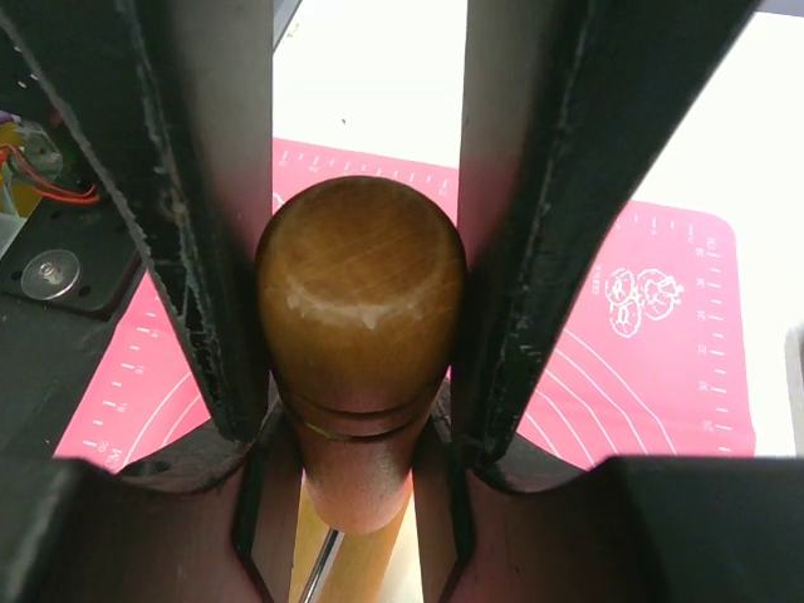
The off-center distance of the wooden rolling pin at pixel 361,264 from the gripper centerline is 0.002 m right.
